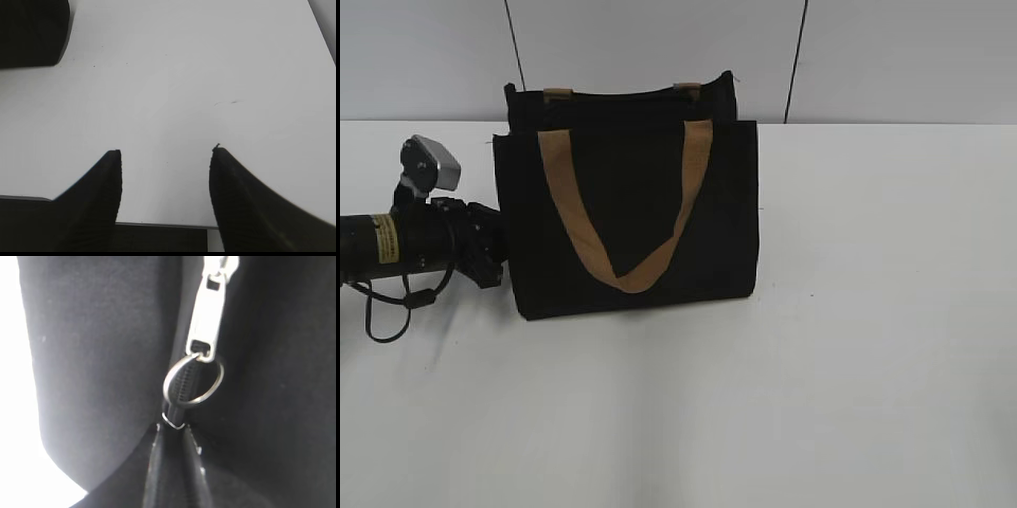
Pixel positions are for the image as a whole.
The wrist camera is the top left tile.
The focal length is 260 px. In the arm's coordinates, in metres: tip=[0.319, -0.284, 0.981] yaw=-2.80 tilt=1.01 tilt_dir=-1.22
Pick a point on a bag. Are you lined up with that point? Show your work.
Bag: pixel (32, 32)
Where the gripper would land if lowered straight down: (167, 237)
Error right in the picture ≈ -0.193 m
Error up in the picture ≈ 0.270 m
Picture right, in the arm's axes = (cos(yaw), sin(yaw)) = (cos(-2.80), sin(-2.80)) = (-0.942, -0.335)
Picture up, in the arm's axes = (-sin(yaw), cos(yaw)) = (0.335, -0.942)
Move = error right * picture right + error up * picture up = -0.193 * (-0.942, -0.335) + 0.270 * (0.335, -0.942) = (0.272, -0.190) m
Goal = tip + move = (0.319, -0.284) + (0.272, -0.190) = (0.591, -0.474) m
Length of the move = sqrt(0.272^2 + (-0.190)^2) = 0.332 m
Lined up (within 0.02 m)? 0.332 >= 0.02, so no
